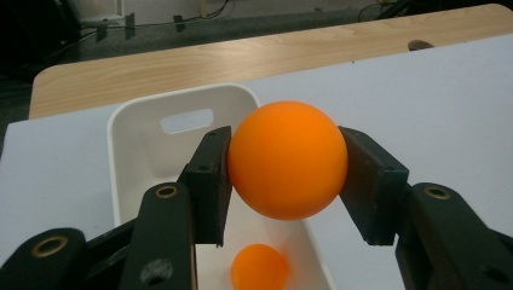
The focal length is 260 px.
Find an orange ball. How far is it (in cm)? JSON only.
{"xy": [287, 150], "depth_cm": 8.1}
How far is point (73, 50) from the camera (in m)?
1.393
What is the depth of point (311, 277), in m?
0.148
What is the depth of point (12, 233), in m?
0.218
